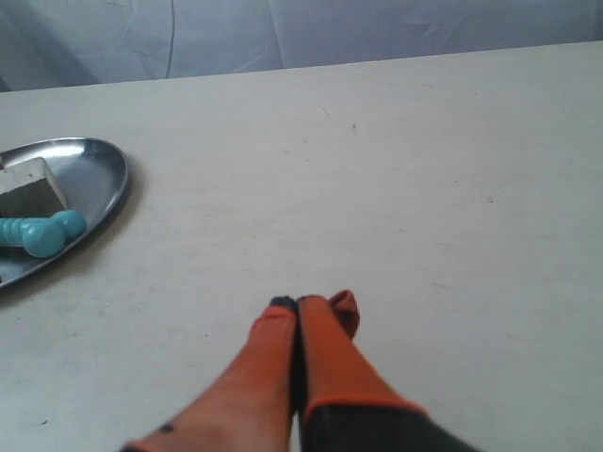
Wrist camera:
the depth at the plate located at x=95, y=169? 0.523 metres.
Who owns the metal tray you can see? I can't tell from the image.
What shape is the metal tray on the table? It looks rounded, like an oval, though part of it is out of view.
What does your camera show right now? I see a pale tabletop with a metal tray at the left edge holding a blue-green object and a block-like item, with my orange and black gripper at the bottom.
